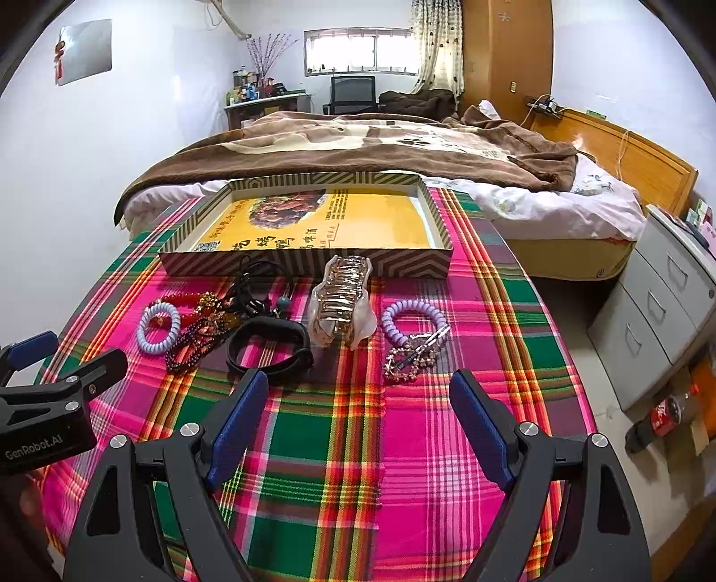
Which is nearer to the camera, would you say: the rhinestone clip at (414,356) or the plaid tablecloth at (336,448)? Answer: the plaid tablecloth
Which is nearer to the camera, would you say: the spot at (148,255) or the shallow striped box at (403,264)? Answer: the shallow striped box at (403,264)
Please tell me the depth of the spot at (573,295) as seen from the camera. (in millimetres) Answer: ~953 millimetres
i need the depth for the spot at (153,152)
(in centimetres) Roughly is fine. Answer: ~122 centimetres
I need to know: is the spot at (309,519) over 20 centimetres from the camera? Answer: no
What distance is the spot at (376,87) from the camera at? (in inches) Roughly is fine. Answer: ~82 inches
